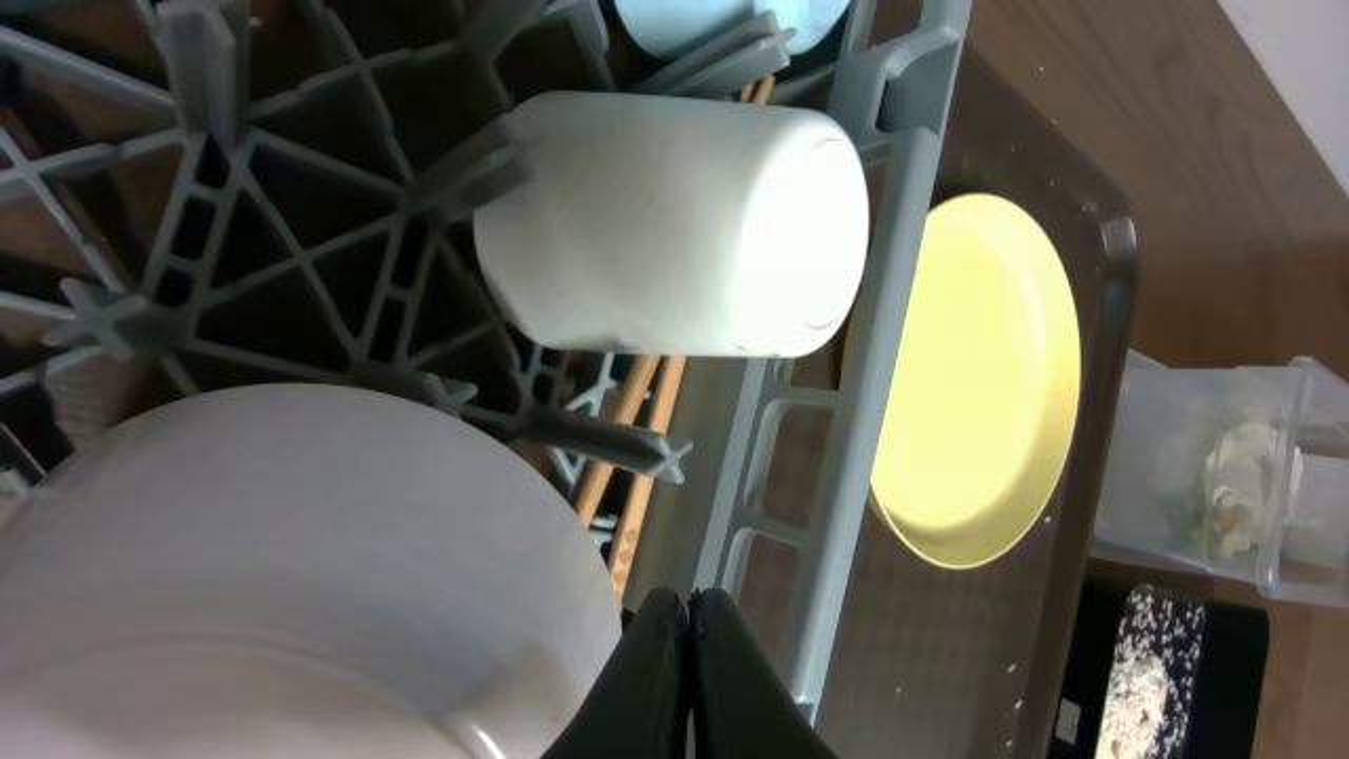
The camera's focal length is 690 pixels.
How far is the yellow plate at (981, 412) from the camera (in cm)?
36.4
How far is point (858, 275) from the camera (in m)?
0.177
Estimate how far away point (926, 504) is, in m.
0.353
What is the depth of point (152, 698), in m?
0.084
